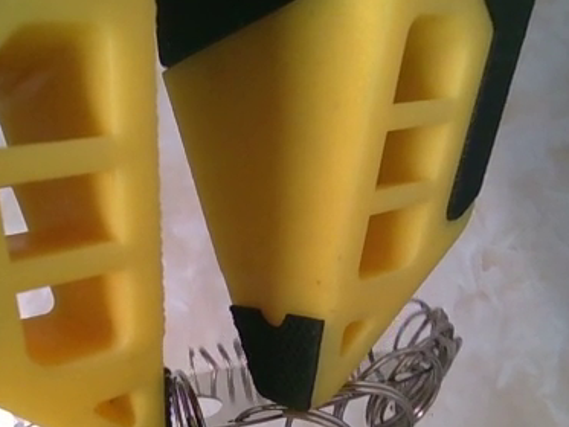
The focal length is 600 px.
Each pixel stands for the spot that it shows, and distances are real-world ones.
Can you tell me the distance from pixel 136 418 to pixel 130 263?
21 millimetres

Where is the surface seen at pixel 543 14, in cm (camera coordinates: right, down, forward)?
(16.3, -12.5, 41.8)

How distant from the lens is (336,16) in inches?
2.85

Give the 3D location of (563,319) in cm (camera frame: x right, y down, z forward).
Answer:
(16.5, 6.4, 37.3)

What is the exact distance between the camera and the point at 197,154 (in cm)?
10.4

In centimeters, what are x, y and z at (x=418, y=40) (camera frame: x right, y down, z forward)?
(1.6, -2.1, 8.0)

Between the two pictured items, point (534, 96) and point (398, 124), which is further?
point (534, 96)

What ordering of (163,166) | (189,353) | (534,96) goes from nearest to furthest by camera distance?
(189,353), (163,166), (534,96)

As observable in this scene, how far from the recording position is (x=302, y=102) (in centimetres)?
7.9

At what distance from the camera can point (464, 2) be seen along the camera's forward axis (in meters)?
0.074

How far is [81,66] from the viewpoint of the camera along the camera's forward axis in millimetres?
55

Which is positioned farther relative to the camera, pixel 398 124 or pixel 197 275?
pixel 197 275

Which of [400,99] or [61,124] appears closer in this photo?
[61,124]

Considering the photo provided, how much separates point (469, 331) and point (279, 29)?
1.054 ft

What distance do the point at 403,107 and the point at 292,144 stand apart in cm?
1.5

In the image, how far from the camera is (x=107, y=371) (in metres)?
0.063

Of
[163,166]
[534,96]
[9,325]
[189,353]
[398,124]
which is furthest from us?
[534,96]

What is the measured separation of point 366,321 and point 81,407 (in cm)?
4.2

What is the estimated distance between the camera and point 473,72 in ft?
0.262

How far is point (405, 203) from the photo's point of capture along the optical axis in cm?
8.1

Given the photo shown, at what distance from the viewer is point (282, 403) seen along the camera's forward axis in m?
0.092

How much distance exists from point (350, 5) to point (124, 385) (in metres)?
0.050

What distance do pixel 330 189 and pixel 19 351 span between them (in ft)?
0.136
